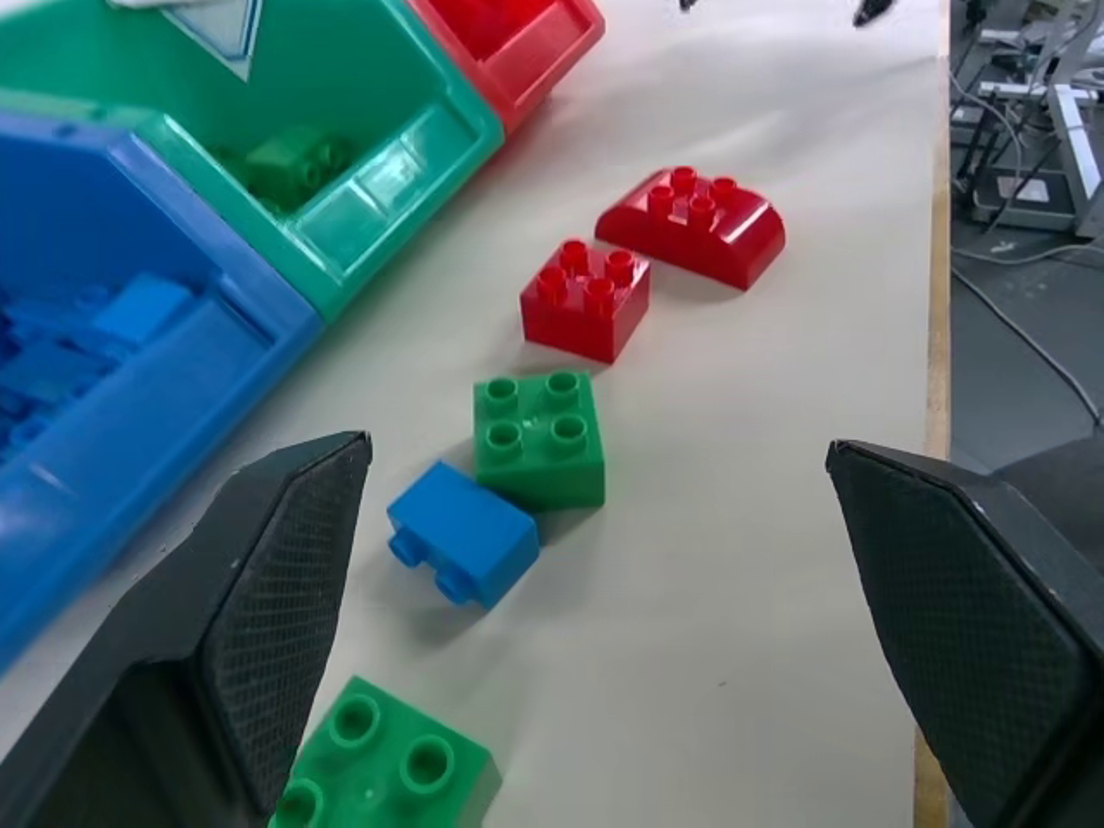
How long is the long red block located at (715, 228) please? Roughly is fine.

6 centimeters

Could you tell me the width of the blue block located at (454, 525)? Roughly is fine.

2 centimeters

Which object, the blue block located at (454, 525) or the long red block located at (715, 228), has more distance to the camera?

the long red block

